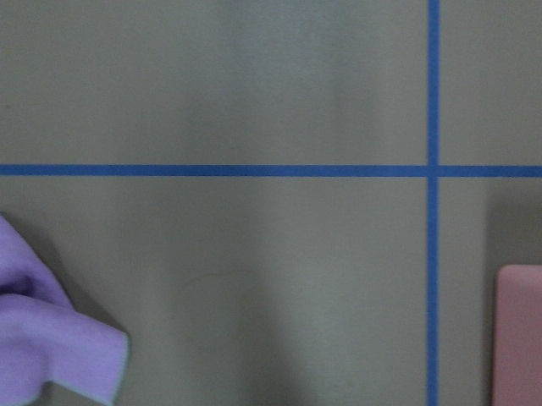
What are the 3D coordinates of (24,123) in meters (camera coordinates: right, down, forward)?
(-0.223, -0.070, 0.351)

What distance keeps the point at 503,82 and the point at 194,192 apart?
0.28m

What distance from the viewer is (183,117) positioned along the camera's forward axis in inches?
13.52

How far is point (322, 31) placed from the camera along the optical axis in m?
0.33

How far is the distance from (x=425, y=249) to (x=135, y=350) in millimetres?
274

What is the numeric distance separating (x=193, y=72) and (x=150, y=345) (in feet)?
0.81

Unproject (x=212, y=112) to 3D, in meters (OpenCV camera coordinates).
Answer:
(-0.052, -0.078, 0.342)

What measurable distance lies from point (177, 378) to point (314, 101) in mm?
277

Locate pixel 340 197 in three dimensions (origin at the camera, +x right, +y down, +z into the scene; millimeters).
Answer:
(60, -4, 340)

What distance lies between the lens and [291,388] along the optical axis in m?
0.35

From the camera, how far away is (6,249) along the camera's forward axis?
0.32 metres

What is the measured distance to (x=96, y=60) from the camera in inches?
13.59

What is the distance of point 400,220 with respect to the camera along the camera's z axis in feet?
1.11

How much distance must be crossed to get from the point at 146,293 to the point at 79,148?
0.469ft

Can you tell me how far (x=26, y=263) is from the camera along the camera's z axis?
1.072 ft

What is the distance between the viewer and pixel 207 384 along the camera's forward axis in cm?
35.4

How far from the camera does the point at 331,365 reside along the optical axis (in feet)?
1.14

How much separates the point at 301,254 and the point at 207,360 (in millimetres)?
128
